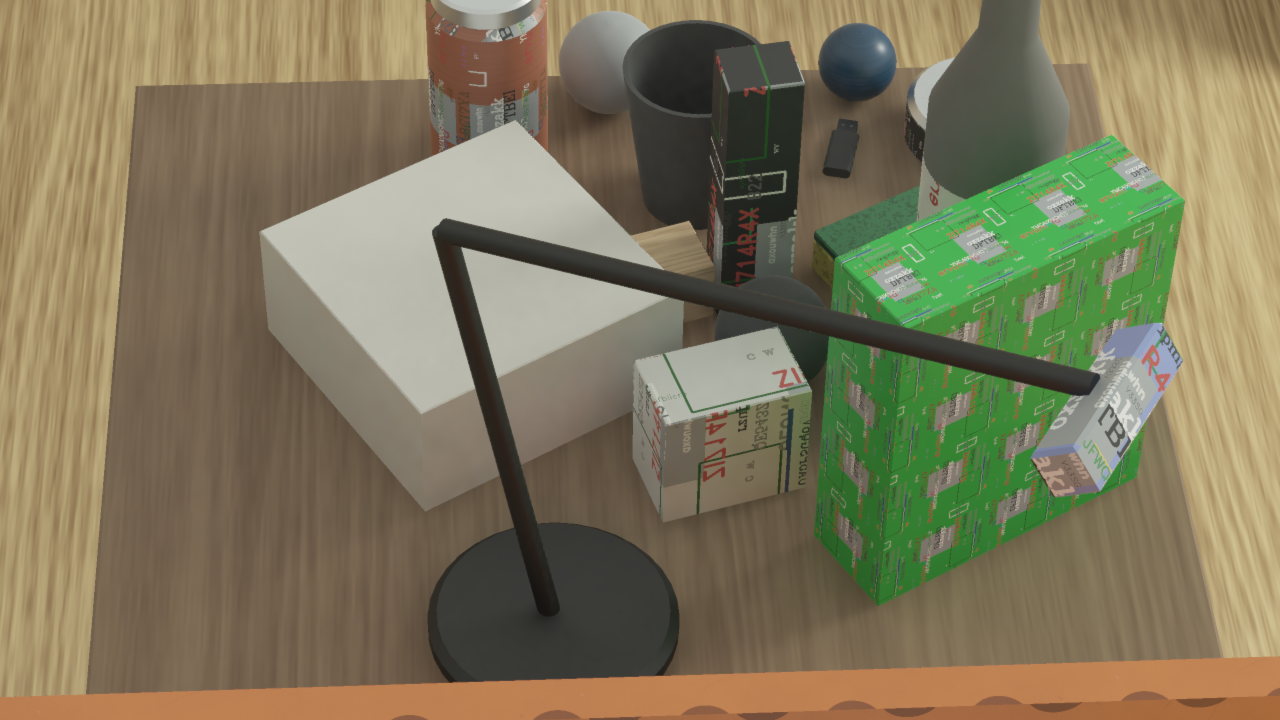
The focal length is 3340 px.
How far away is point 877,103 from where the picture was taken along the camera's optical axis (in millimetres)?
2076

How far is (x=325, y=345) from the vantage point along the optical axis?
73.11 inches

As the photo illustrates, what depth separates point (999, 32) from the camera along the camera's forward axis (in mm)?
1736

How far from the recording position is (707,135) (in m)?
1.93

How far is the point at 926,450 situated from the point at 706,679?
0.42 m

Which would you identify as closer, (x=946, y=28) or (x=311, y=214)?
(x=311, y=214)

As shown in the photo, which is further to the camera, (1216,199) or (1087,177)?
(1216,199)

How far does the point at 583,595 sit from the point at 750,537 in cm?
10.9

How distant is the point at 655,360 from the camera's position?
180.6cm

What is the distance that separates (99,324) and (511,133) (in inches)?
43.25

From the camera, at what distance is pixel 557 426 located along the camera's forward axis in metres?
1.85

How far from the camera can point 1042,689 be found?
1317mm

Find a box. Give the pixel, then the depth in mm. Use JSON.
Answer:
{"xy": [720, 423], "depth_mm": 1785}

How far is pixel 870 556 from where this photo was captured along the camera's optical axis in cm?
177.1

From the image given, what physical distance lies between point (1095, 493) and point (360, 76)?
1.49 metres

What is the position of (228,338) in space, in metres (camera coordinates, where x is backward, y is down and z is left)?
(-1.923, -0.012, 0.237)

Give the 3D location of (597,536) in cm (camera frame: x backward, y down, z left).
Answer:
(-179.6, 9.5, 2.3)

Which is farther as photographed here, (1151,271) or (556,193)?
(556,193)
